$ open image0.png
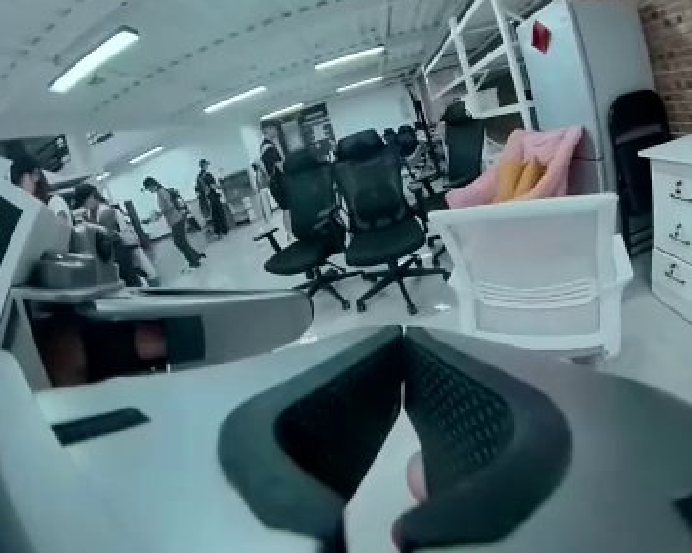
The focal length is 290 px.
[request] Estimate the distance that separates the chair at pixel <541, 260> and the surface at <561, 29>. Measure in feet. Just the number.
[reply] 4.0
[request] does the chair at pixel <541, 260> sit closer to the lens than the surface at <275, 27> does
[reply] yes
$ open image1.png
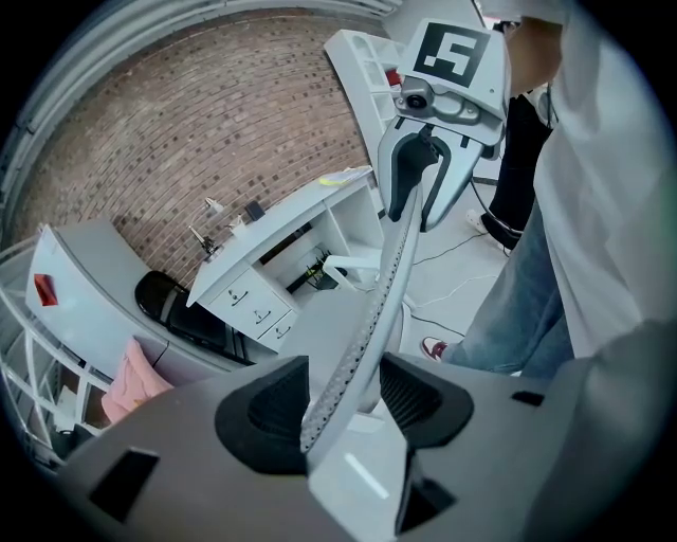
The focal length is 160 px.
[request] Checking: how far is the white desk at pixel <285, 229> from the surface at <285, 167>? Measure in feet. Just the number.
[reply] 2.4
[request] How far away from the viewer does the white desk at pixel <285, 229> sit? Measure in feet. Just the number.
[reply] 2.4
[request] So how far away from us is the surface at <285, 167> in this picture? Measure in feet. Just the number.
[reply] 3.5
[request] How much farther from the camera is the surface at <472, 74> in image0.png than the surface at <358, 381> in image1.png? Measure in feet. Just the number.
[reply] 6.3
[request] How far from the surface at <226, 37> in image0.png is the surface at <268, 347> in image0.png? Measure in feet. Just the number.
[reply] 14.1
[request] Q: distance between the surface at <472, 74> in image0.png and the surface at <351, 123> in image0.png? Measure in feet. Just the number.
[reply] 9.4
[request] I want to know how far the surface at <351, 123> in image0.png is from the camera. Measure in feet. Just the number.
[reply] 14.8
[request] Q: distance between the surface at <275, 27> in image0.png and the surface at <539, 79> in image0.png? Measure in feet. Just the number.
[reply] 11.0
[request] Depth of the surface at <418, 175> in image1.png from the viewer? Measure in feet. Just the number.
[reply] 0.5
